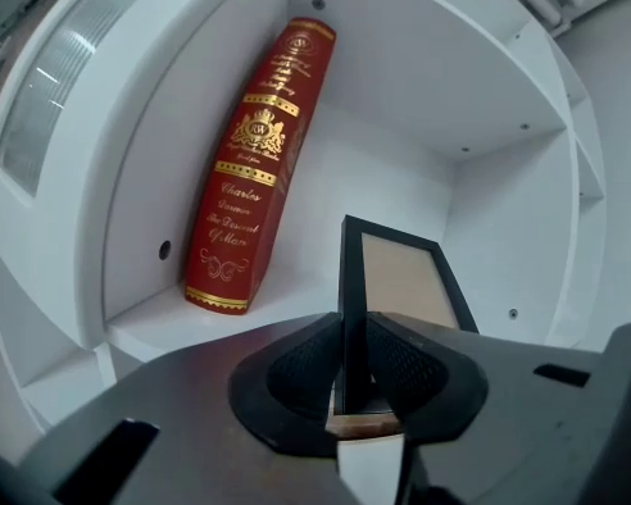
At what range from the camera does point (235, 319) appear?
0.170 metres

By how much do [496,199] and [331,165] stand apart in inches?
11.30

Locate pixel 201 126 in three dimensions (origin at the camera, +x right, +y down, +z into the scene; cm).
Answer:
(-8.5, -8.6, 11.4)

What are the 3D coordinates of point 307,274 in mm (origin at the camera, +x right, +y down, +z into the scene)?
(-14, 38, 330)

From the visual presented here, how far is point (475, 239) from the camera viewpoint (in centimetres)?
26.4

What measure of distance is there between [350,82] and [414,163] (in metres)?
0.193

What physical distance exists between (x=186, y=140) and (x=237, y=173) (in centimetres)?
4.2

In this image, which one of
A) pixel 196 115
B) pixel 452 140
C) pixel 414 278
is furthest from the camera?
pixel 452 140

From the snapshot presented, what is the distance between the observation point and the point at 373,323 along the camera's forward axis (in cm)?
10.0

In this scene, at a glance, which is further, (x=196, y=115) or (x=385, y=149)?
(x=385, y=149)

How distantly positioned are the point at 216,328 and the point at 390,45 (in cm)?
32.3

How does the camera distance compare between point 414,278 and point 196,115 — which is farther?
point 414,278

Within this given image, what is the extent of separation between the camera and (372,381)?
10.1 cm

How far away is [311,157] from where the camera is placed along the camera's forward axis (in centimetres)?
29.7

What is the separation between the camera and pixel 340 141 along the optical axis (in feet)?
0.972

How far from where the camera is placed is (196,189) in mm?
145

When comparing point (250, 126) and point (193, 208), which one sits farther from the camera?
point (193, 208)

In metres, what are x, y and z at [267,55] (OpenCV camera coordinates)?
(-0.049, -0.164, 0.116)

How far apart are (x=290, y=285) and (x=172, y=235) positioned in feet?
0.650

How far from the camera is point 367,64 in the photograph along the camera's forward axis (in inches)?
6.51

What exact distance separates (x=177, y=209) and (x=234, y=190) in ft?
0.152

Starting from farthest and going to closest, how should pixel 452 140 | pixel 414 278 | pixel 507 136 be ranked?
1. pixel 452 140
2. pixel 507 136
3. pixel 414 278

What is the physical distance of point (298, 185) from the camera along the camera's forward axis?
0.304 meters
